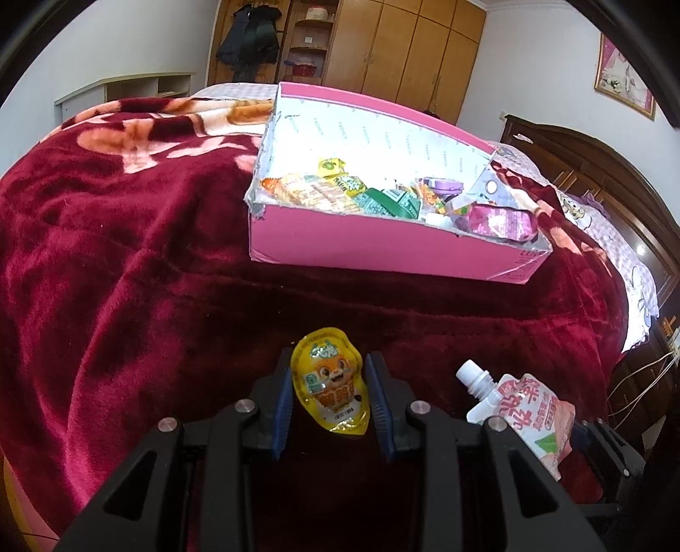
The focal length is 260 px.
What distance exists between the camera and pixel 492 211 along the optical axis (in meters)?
0.17

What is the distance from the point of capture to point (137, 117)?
233 millimetres

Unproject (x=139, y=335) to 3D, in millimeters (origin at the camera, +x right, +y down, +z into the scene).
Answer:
(-108, 26, 118)

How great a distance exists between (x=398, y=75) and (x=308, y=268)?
300.1 cm

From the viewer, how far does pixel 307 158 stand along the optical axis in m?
0.27

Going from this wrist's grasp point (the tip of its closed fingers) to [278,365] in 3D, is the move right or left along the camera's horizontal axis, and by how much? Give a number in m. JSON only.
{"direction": "left", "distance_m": 0.020}

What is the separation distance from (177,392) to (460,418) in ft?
0.54

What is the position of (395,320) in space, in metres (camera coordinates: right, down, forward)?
(0.047, 0.021, 0.177)

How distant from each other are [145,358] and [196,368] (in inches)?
1.22

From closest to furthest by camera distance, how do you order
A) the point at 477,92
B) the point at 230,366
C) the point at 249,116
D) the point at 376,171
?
the point at 230,366
the point at 376,171
the point at 249,116
the point at 477,92

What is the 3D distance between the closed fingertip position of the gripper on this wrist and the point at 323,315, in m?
0.04

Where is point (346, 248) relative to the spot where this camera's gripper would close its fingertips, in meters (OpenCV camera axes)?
(0.012, -0.061, 0.030)

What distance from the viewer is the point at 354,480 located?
10.5 cm

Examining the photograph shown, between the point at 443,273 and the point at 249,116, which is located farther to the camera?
the point at 249,116

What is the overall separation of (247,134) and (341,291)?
0.32 metres

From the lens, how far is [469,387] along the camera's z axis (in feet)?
0.45

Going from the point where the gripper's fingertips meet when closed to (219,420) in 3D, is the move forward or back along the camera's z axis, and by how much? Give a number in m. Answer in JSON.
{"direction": "back", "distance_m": 0.061}

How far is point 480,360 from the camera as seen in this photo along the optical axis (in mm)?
169

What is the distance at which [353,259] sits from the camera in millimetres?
170

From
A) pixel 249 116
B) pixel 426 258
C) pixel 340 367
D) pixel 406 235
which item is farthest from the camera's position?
pixel 249 116

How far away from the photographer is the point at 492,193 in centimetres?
27.2

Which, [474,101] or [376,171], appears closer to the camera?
[376,171]

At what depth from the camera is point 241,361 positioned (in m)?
0.13

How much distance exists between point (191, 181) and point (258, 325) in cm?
13.2

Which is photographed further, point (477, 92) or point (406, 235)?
point (477, 92)

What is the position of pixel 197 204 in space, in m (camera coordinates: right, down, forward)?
(-0.100, -0.066, 0.173)

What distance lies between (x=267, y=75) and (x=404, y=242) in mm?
3356
